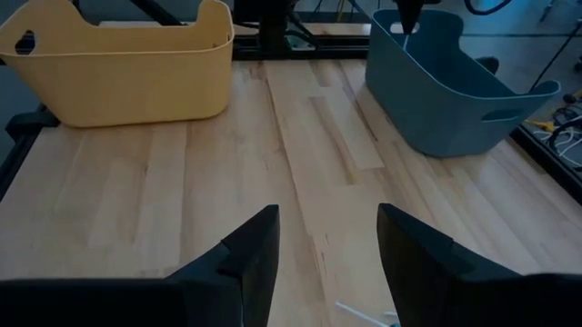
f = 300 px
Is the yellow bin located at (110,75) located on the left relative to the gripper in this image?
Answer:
yes
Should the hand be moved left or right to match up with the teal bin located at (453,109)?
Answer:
Right, no doubt.
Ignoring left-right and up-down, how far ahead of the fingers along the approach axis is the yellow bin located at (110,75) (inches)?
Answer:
I'd say 10.8 inches.
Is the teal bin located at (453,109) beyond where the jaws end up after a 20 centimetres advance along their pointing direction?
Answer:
yes
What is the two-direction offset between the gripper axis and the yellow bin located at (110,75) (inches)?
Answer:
It's 9.2 inches to the left and 1.2 inches up in the gripper's frame.
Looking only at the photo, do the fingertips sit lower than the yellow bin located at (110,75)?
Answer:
Yes.
